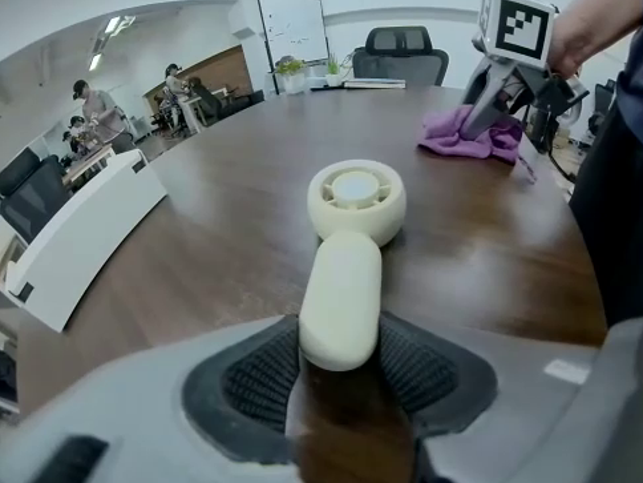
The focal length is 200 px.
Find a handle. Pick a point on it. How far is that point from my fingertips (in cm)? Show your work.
Where the fingertips would meet: pixel (349, 310), depth ≈ 11.0 cm
Handle: pixel (342, 301), depth ≈ 9.2 cm
Forward = object depth - fingertip depth = 9.2 - 11.0 = -1.8 cm
Right of the fingertips ≈ -0.5 cm
Down from the fingertips ≈ -1.3 cm
Distance = sqrt(forward^2 + right^2 + down^2) = sqrt((-1.8)^2 + (-0.5)^2 + (-1.3)^2) = 2.3 cm
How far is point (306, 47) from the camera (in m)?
2.131
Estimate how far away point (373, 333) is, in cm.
8.5
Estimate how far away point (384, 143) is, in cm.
28.0
